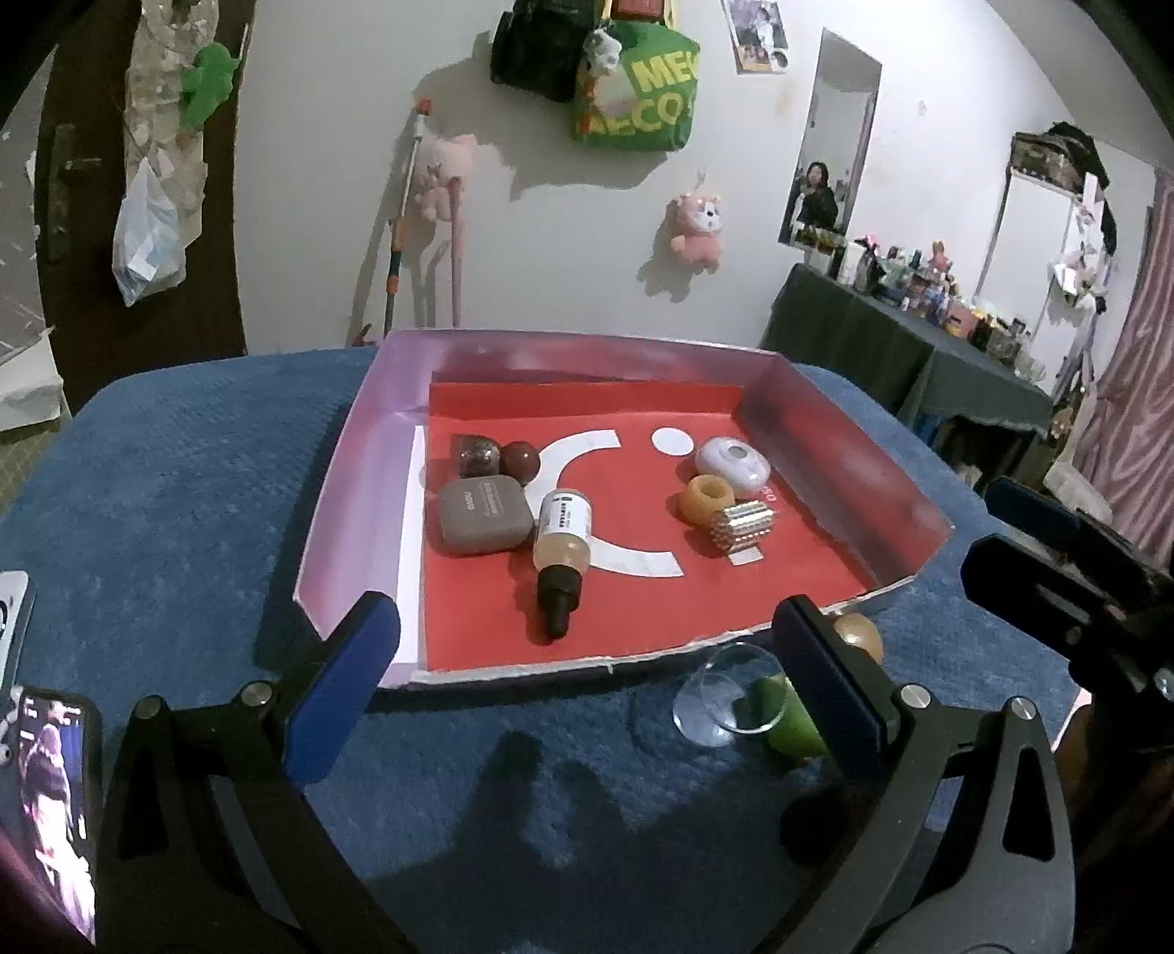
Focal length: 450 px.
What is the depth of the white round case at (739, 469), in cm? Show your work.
True size ≈ 5.2 cm
Edges: (701, 446), (766, 485)
Size in the image = √((766 - 701)² + (485 - 446)²) = 76 px
Distance = focal length × true size / size in the image = 450 × 5.2 / 76 = 30.8 cm
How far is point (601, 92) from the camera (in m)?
0.819
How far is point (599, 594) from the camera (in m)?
0.221
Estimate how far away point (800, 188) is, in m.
1.189
